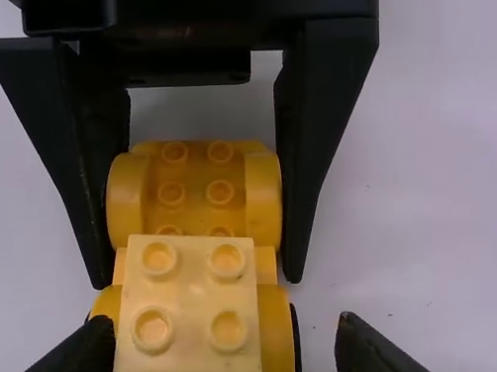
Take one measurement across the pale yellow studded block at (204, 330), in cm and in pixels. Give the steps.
True size ≈ 3.1 cm
Edge pixels: (118, 330), (258, 330)
Apparent size = 258 − 118 = 140 px
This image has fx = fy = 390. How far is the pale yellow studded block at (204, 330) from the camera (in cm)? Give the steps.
Depth = focal length × true size / apparent size = 390 × 3.1 / 140 = 8.6 cm
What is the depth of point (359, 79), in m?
0.10
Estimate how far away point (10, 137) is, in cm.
17.5
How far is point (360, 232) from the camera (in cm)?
14.6
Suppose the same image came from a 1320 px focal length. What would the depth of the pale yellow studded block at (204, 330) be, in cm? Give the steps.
Depth = focal length × true size / apparent size = 1320 × 3.1 / 140 = 29.2 cm
